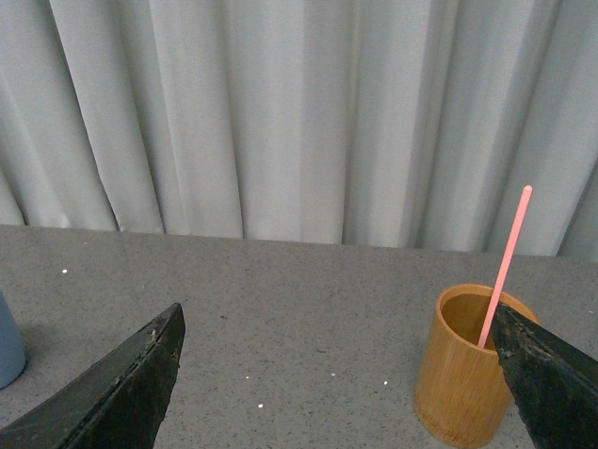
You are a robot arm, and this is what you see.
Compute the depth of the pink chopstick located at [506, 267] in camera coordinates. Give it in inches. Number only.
12.6
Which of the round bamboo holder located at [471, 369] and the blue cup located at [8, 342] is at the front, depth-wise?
round bamboo holder
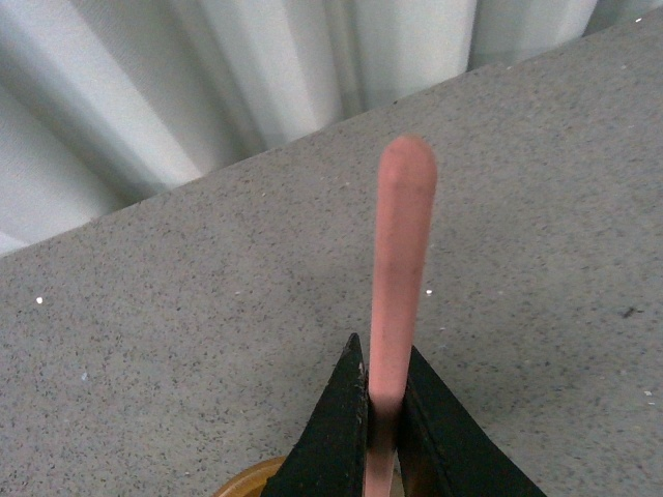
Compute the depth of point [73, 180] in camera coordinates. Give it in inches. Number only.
13.3
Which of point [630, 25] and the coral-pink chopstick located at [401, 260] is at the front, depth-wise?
coral-pink chopstick located at [401, 260]
